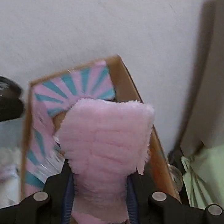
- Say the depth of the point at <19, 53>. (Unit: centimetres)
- 29.6 centimetres
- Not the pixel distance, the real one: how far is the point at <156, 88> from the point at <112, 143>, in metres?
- 0.377 metres
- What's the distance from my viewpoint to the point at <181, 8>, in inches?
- 11.9 inches
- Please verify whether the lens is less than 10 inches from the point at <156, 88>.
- no
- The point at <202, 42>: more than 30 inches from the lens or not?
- no
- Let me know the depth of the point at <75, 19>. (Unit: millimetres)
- 280 millimetres
